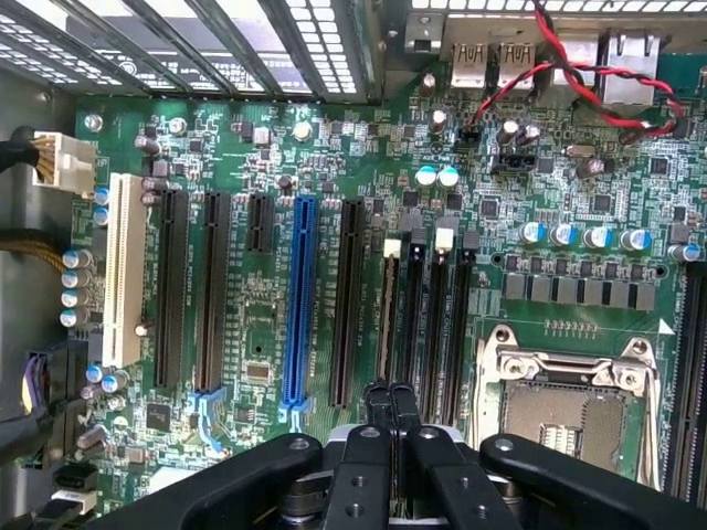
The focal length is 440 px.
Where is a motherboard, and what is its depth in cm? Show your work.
Location: (293, 254)
Opposite edges: (86, 297), (687, 271)
Apparent span = sqrt((687 - 86)^2 + (297 - 271)^2) = 602 px
Real span: about 26.6 cm
Distance = focal length * real span / apparent span = 440 * 26.6 / 602 = 19.4 cm
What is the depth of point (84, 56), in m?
0.159
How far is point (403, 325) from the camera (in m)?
0.189
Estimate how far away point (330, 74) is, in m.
0.158
